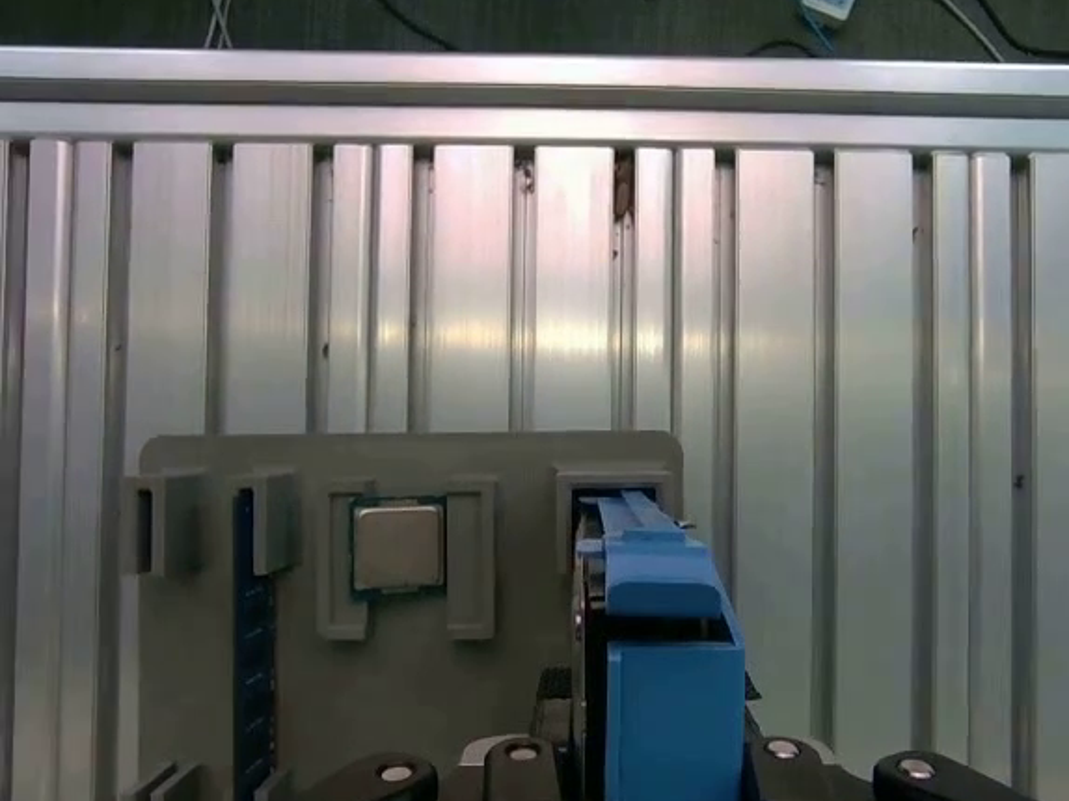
Query: Give me the width of the square silver processor chip, please.
[1] 31.8 cm
[2] 14.7 cm
[3] 6.8 cm
[4] 3.1 cm
Result: 4
Query: Depth of the square silver processor chip from the viewer?
[1] 54.0 cm
[2] 27.0 cm
Result: 2
